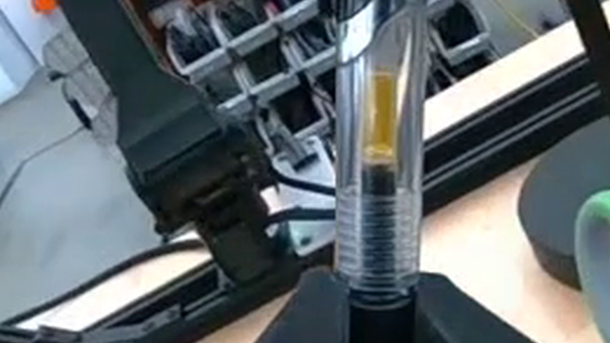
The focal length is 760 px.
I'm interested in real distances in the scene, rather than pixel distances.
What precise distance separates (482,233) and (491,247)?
0.064ft

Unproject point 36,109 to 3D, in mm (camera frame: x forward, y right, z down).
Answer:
(5342, -1894, -437)

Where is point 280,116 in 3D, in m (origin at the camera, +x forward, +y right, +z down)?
(2.234, -0.073, -0.161)

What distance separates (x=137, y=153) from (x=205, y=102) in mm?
58

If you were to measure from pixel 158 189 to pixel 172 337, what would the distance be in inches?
4.96

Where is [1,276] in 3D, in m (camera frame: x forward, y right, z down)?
(3.508, -1.411, 0.485)

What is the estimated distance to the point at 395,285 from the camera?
98mm

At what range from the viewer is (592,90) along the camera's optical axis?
1.831ft

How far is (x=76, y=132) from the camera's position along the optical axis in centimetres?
495.9

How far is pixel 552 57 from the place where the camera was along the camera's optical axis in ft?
2.137

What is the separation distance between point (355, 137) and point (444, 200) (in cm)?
46.9

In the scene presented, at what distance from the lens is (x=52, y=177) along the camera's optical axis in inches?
176.79

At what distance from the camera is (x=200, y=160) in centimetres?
51.3

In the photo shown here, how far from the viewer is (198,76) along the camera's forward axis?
7.226ft

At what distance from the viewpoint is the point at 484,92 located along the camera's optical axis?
0.663 m

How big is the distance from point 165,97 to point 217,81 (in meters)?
1.729

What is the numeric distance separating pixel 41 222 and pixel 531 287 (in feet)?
12.317

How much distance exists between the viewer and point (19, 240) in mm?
3800
